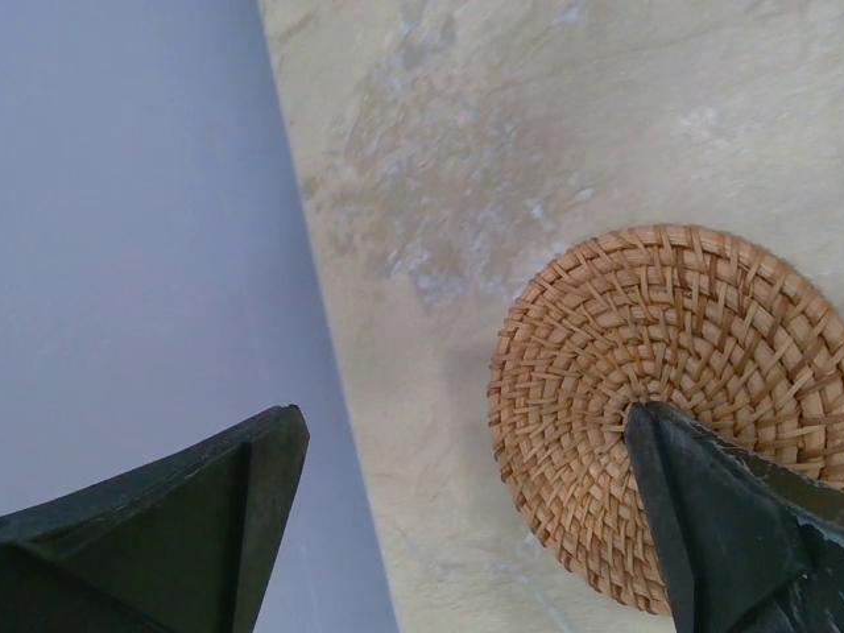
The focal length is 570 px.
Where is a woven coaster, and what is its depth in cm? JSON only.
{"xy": [666, 315], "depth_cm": 14.7}
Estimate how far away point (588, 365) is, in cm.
16.1
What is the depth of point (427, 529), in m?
0.211
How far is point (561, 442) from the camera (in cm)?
17.0
